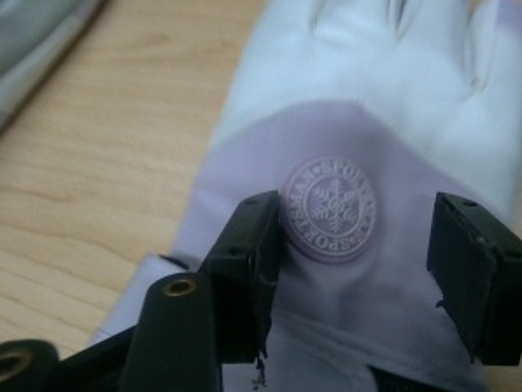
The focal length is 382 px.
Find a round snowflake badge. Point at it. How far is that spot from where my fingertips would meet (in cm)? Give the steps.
Where the fingertips would meet: at (348, 228), depth: about 11.2 cm
Round snowflake badge: at (330, 209), depth: about 9.4 cm
Forward = object depth - fingertip depth = 9.4 - 11.2 = -1.8 cm
Right of the fingertips: about -0.6 cm
Down from the fingertips: about -0.6 cm
Total distance = sqrt(forward^2 + right^2 + down^2) = sqrt((-1.8)^2 + (-0.6)^2 + (-0.6)^2) = 2.0 cm
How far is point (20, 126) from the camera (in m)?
0.180
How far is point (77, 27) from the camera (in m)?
0.197
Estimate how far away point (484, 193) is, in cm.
10.1
